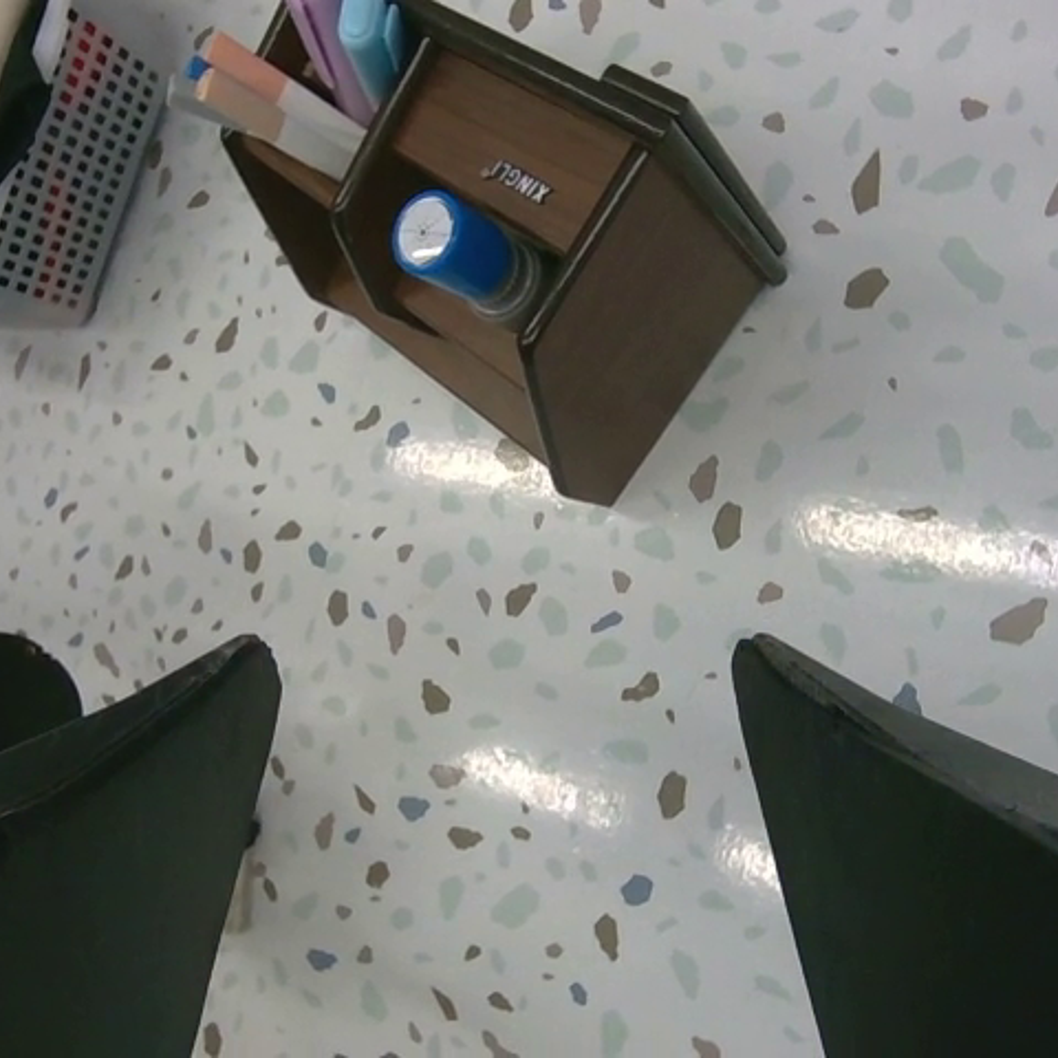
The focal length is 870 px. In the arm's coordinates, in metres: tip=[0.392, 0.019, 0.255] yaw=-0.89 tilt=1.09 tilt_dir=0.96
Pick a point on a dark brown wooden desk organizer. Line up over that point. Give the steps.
Dark brown wooden desk organizer: at (638, 287)
Where the gripper would land: (786, 656)
Error right in the image ≈ -0.024 m
Error up in the image ≈ 0.126 m
Image right, in the arm's axes = (cos(yaw), sin(yaw)) = (cos(-0.89), sin(-0.89)) = (0.629, -0.777)
Image up, in the arm's axes = (-sin(yaw), cos(yaw)) = (0.777, 0.629)
Move = error right · image right + error up · image up = -0.024 · (0.629, -0.777) + 0.126 · (0.777, 0.629) = (0.083, 0.098) m
Goal = tip + move = (0.392, 0.019) + (0.083, 0.098) = (0.475, 0.117) m
Length of the move = √(0.083² + 0.098²) = 0.128 m
Lined up before moving (within 0.02 m)? 0.128 ≥ 0.02, so no
